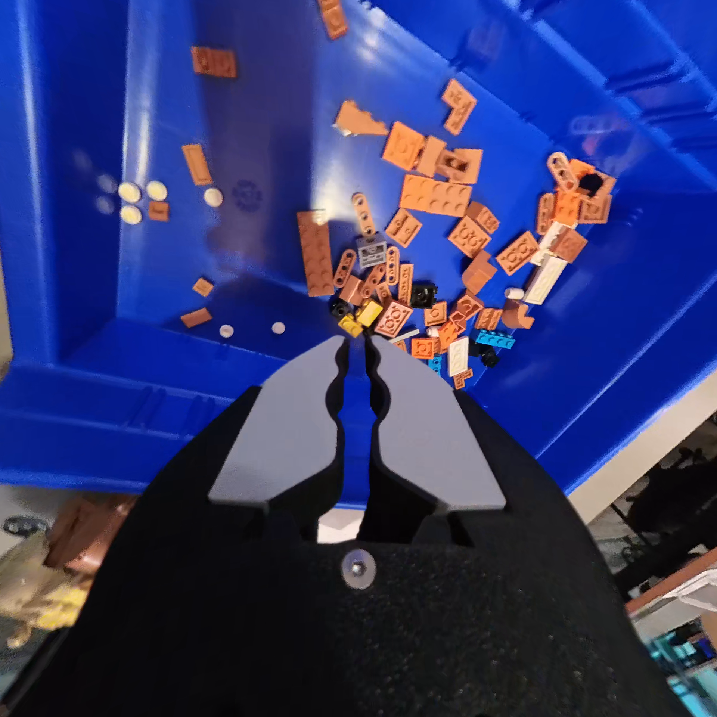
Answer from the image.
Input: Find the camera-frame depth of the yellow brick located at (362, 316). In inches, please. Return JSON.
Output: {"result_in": 7.5}
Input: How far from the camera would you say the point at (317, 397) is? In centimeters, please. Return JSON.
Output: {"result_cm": 9.2}
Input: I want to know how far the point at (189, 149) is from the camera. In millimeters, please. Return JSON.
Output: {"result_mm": 138}
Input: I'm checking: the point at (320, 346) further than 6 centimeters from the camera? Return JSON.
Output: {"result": true}
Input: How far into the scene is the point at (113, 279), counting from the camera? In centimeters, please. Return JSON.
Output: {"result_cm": 15.8}
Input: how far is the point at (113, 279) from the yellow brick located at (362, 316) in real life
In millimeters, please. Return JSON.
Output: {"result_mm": 137}
